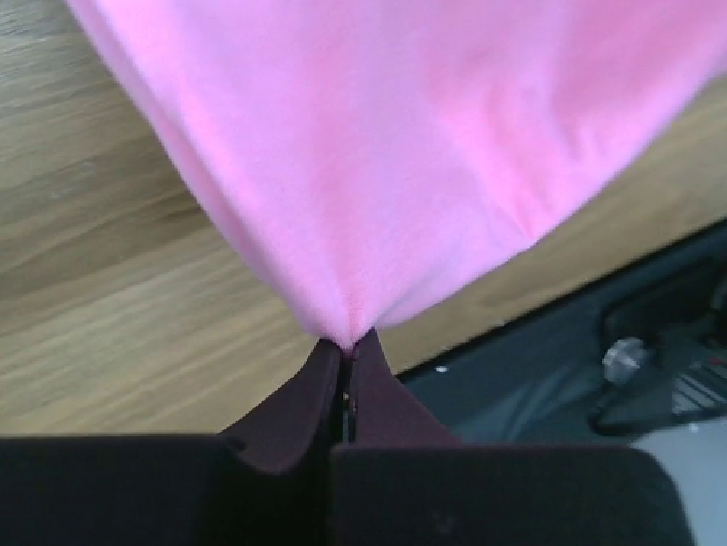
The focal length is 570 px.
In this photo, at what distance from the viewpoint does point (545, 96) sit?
19.5 cm

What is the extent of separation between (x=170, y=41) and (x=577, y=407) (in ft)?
0.94

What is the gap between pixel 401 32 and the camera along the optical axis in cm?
19.2

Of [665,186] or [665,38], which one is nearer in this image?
[665,38]

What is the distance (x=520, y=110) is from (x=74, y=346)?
18.3 cm

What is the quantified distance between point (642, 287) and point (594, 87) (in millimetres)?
163

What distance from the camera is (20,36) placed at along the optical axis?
0.17 metres

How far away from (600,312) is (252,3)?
23.6cm

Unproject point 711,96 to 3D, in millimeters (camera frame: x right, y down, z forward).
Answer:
(176, -89, 279)

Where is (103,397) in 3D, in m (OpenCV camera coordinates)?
(-0.102, 0.049, 0.223)

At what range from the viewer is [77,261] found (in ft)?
0.66

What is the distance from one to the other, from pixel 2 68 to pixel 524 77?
6.61 inches

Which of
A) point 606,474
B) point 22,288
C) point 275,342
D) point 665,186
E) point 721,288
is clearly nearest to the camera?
point 606,474

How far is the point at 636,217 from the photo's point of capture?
29.2cm

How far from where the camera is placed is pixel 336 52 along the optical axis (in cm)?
18.7

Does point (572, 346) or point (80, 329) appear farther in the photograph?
point (572, 346)

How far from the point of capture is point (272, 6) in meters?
0.18

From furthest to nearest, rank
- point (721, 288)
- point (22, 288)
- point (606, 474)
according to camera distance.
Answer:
point (721, 288), point (22, 288), point (606, 474)

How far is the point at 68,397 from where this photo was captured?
218 millimetres

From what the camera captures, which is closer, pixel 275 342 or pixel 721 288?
pixel 275 342

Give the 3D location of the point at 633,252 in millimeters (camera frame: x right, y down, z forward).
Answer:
(146, -11, 301)

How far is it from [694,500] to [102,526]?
1.627 ft

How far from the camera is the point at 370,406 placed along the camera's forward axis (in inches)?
3.60
